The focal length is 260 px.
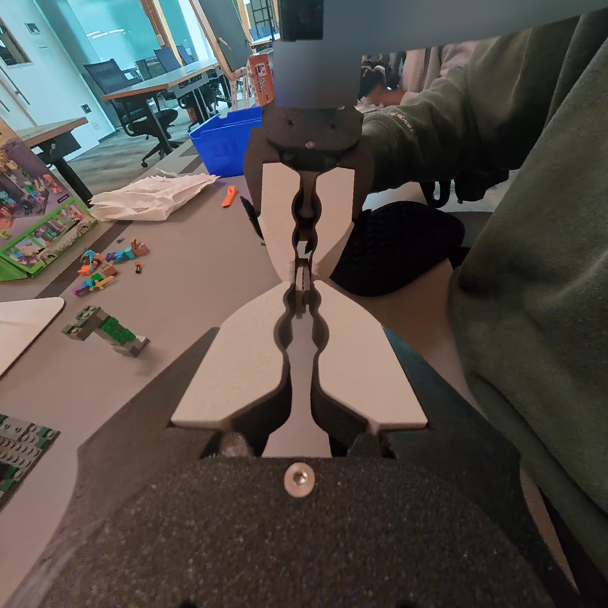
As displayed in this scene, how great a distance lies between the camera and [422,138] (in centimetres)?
29.1

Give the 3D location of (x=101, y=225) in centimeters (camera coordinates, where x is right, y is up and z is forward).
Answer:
(-44.1, 17.0, 55.5)

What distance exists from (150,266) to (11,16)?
642.6cm

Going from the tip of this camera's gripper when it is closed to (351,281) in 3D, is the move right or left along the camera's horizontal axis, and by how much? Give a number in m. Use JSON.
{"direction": "right", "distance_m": 0.056}

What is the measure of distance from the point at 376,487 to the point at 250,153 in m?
0.199

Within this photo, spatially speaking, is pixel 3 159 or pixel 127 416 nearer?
pixel 127 416

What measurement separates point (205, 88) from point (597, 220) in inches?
191.05

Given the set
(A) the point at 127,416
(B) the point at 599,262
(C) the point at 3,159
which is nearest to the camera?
(A) the point at 127,416

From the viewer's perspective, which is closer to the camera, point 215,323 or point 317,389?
point 317,389

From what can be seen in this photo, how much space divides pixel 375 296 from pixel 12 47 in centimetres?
649.6

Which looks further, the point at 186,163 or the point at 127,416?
the point at 186,163

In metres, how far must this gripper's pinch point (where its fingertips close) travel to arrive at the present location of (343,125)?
0.128

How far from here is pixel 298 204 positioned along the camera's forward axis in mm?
180

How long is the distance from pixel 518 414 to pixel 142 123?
394.7 cm

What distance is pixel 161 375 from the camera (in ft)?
0.243

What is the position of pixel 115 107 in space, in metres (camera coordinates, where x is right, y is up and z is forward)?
(-2.061, 2.145, 2.789)

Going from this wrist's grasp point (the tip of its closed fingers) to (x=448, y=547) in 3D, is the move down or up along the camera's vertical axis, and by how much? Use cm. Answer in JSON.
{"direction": "down", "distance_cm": 4.9}

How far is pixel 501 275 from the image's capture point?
210 mm

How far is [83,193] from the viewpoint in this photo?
196.9cm

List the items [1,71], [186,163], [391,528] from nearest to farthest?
1. [391,528]
2. [186,163]
3. [1,71]

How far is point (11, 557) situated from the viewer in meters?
0.182

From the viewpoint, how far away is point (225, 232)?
1.445ft

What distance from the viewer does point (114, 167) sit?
11.617 feet

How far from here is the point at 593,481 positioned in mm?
122

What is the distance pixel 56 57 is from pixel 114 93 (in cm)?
333.3

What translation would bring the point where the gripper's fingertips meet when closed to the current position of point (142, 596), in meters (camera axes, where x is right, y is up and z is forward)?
(-0.022, -0.051, -0.107)

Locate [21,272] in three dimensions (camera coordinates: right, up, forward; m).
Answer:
(-0.479, 0.054, 0.432)
